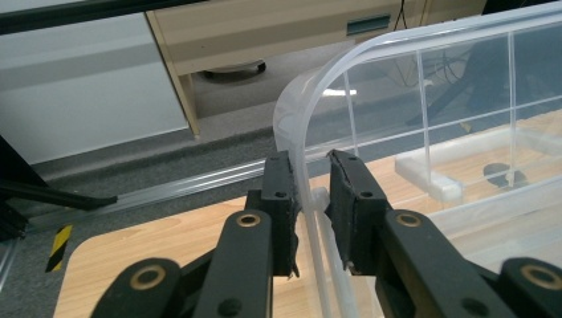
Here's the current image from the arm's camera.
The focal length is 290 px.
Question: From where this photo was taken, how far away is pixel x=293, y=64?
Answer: 1.834 m

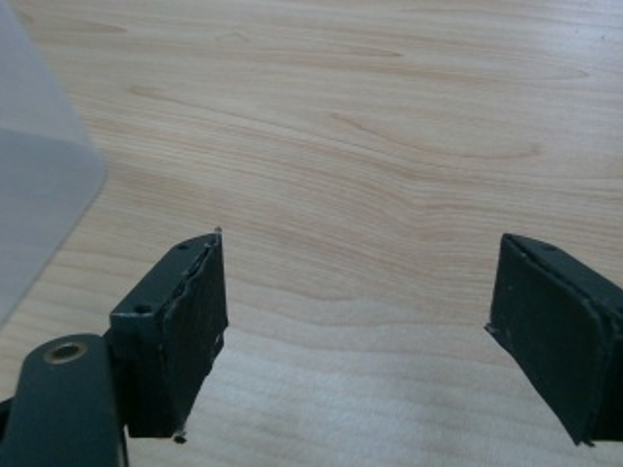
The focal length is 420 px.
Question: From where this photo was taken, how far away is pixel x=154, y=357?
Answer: 0.069 m

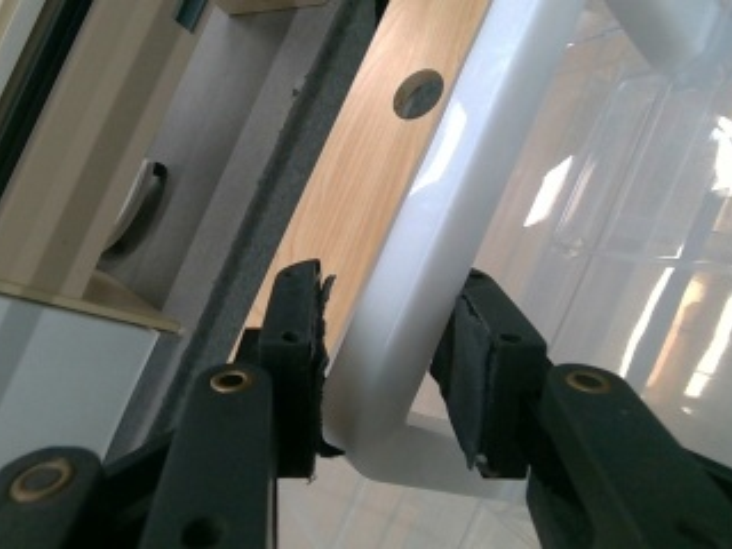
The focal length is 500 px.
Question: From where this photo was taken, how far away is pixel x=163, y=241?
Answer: 1.669 m

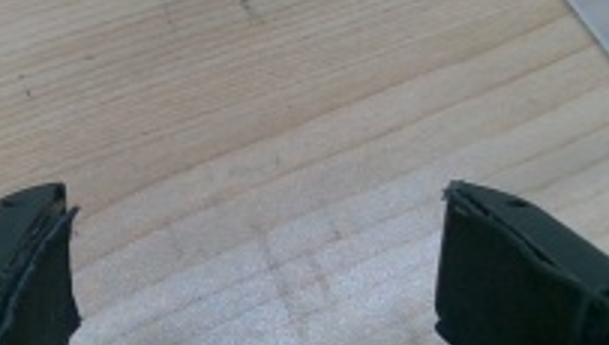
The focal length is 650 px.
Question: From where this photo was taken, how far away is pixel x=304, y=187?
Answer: 0.154 m

